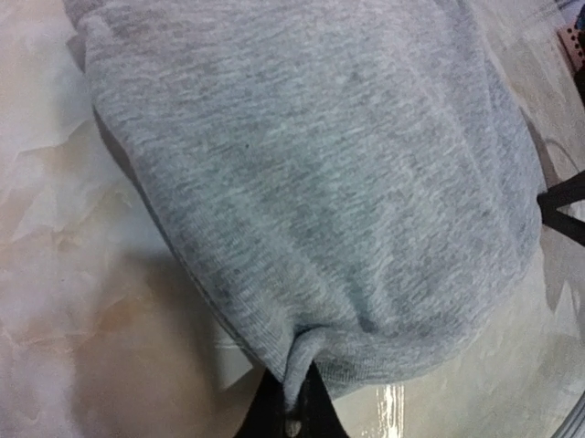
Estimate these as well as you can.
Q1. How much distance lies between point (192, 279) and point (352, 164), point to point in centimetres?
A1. 6.5 centimeters

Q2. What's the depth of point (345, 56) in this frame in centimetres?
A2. 10.9 centimeters

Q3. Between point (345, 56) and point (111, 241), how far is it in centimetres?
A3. 10.6 centimeters

